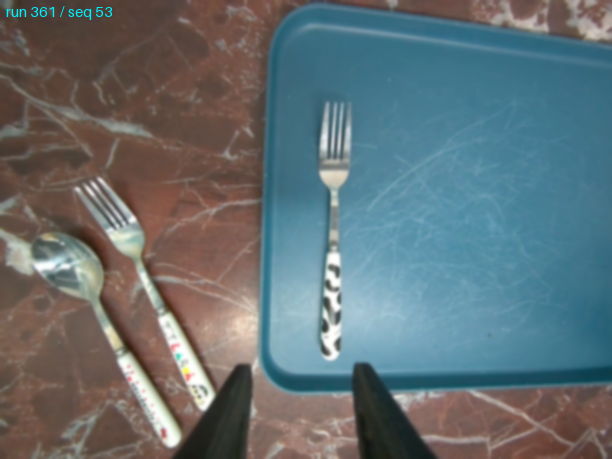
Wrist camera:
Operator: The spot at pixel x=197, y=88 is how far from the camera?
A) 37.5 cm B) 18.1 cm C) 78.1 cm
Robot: B)
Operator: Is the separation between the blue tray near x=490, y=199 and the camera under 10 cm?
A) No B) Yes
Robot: A)
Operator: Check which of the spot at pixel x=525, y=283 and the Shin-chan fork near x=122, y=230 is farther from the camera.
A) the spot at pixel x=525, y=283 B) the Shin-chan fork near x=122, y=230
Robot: A)
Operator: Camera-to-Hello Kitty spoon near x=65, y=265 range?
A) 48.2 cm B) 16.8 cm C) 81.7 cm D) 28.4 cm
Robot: B)
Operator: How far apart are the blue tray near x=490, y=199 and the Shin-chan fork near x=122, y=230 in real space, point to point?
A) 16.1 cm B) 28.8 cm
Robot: B)
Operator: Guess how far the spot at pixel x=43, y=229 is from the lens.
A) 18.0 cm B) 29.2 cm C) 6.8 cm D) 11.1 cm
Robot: A)
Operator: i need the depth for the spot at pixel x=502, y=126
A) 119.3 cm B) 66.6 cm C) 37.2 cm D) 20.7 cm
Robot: D)
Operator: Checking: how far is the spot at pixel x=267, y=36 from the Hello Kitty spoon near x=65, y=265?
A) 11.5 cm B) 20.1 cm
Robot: B)
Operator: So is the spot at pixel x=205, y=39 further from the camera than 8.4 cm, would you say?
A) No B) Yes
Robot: B)
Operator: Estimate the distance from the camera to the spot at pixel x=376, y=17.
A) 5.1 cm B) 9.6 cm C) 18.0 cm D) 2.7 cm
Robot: C)
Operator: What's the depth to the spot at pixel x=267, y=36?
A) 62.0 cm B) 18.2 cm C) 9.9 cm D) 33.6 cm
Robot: B)
